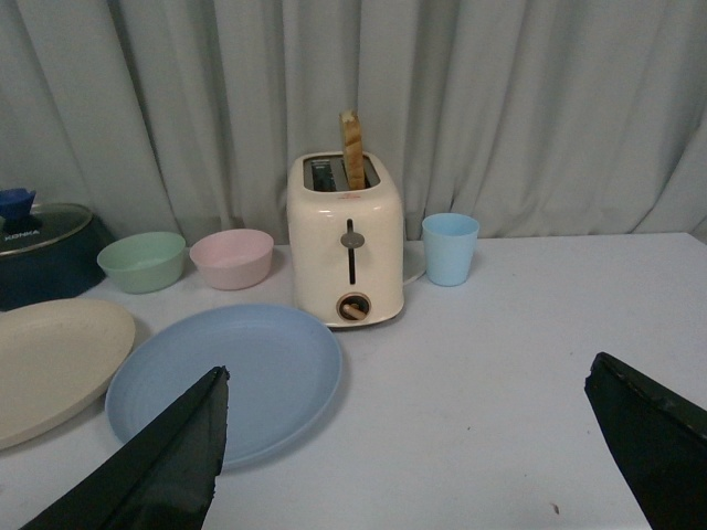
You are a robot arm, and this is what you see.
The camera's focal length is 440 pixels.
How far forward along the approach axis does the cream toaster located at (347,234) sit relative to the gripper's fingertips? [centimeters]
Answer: Approx. 33.6 centimeters.
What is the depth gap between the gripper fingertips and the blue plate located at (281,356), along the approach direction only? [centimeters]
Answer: About 30.1 centimeters.
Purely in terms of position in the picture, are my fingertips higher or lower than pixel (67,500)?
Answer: The fingertips are higher in the picture.
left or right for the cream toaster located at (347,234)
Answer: I'd say left.
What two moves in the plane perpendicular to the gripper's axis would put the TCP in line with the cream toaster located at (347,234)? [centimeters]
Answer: It's 1.6 centimeters left and 12.6 centimeters down.
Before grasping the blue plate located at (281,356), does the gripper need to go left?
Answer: yep
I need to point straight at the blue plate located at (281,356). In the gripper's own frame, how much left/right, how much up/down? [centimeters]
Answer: It's 9.1 centimeters left and 25.9 centimeters down.
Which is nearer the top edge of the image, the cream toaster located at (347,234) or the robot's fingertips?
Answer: The cream toaster located at (347,234) is closer to the top edge than the robot's fingertips.
